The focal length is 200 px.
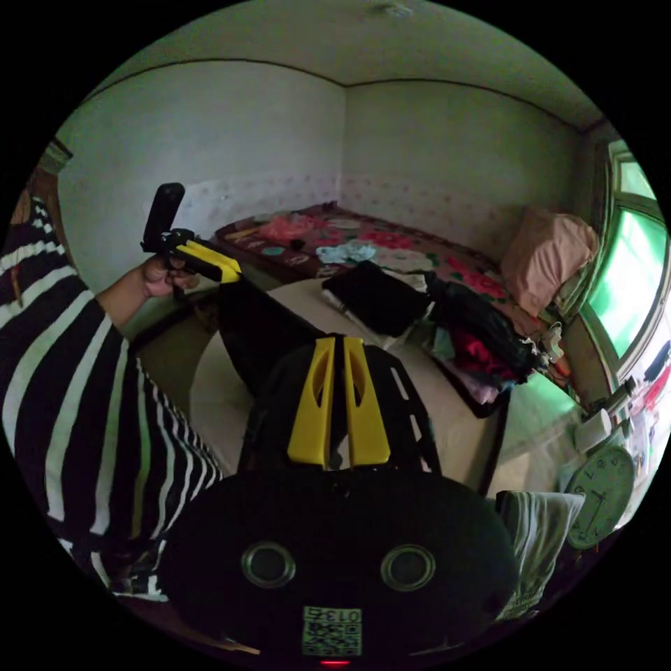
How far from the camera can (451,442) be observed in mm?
460

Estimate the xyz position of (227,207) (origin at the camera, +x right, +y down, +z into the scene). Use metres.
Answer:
(-1.200, -1.450, 1.639)

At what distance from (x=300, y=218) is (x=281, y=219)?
171 mm

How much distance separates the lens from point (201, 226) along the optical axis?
154.9 cm

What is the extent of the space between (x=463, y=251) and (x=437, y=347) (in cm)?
191.2

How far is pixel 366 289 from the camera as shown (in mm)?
764

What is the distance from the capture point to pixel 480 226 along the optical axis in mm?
1659

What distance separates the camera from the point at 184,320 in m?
1.762

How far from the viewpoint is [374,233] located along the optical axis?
1.805m

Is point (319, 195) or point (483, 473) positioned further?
point (319, 195)

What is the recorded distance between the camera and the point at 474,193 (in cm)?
151.6

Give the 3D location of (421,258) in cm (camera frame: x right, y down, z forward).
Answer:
(69.4, -69.5, 147.6)

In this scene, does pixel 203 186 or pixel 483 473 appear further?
pixel 203 186

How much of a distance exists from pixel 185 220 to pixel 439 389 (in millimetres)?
2441

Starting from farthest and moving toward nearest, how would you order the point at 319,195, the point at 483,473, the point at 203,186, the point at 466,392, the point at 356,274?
the point at 319,195
the point at 203,186
the point at 356,274
the point at 466,392
the point at 483,473

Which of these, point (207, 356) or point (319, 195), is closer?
point (207, 356)

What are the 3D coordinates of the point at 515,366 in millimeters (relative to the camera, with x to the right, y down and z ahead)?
(493, 67, 415)

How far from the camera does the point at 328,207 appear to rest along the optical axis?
251.8 cm

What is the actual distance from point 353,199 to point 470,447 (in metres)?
3.110

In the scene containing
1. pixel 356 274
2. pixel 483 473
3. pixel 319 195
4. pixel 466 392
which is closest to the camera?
pixel 483 473

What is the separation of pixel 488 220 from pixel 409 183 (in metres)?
1.053

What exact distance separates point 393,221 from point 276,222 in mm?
1583

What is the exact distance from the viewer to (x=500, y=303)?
1.163 meters
